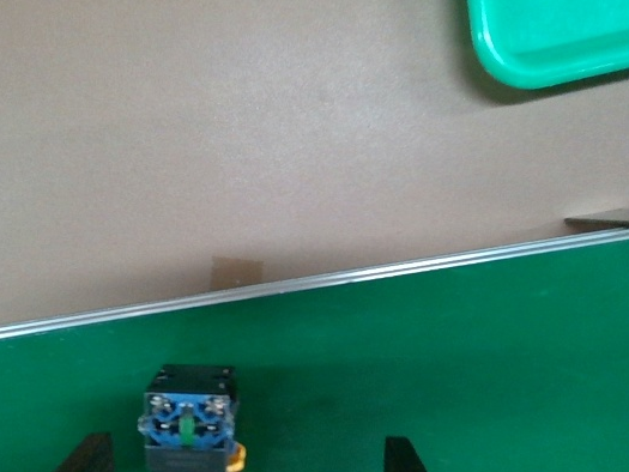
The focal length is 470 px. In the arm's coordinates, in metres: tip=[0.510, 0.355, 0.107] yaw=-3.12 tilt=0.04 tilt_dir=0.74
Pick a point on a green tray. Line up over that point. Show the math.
Green tray: pixel (537, 38)
Going straight down, the gripper lands at: (261, 398)
Offset right in the picture ~ 0.144 m
Offset up in the picture ~ 0.171 m
Picture right, in the arm's axes = (cos(yaw), sin(yaw)) = (cos(-3.12), sin(-3.12)) = (-1.000, -0.022)
Picture up, in the arm's axes = (-sin(yaw), cos(yaw)) = (0.022, -1.000)
Move = offset right * picture right + offset up * picture up = 0.144 * (-1.000, -0.022) + 0.171 * (0.022, -1.000) = (-0.140, -0.174) m
New position = tip + move = (0.510, 0.355) + (-0.140, -0.174) = (0.370, 0.181) m
Distance to move = sqrt((-0.140)**2 + (-0.174)**2) = 0.223 m
Lined up already (within 0.02 m)? 0.223 >= 0.02, so no
